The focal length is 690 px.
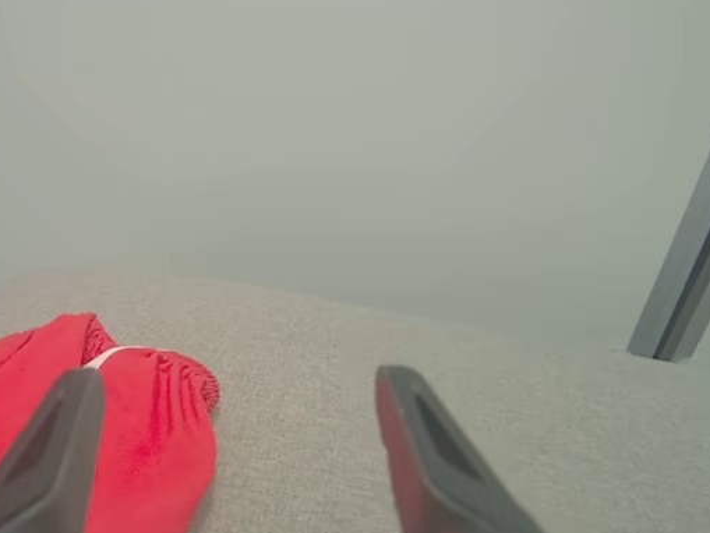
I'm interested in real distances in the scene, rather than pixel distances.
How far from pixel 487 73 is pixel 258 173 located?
259 mm

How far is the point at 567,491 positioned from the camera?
0.325m

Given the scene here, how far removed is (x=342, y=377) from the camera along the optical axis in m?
0.388

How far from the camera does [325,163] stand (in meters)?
0.767

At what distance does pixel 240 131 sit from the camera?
0.762 metres

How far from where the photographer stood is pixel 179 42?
0.730 metres

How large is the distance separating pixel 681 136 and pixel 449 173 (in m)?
0.217

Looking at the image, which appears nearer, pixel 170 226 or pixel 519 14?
pixel 519 14

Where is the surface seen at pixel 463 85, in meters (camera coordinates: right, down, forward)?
(0.104, -0.178, 0.719)

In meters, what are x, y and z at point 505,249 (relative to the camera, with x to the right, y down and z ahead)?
(0.158, -0.017, 0.782)

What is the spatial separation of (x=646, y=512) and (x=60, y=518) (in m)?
0.301

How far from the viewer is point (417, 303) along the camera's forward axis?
818 mm

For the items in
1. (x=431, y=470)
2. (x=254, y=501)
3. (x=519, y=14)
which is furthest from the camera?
(x=519, y=14)

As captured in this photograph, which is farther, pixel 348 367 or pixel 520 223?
pixel 520 223

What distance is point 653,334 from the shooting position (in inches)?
31.95

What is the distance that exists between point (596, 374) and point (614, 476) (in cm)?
12.0

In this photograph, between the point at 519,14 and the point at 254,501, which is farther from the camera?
the point at 519,14

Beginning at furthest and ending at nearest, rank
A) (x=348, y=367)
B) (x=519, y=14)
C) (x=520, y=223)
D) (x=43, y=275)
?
1. (x=520, y=223)
2. (x=519, y=14)
3. (x=43, y=275)
4. (x=348, y=367)

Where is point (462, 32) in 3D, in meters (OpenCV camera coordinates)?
(0.100, -0.224, 0.699)

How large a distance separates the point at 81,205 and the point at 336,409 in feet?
1.941

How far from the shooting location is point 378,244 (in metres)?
0.798

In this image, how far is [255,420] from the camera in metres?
0.334

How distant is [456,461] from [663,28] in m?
0.696
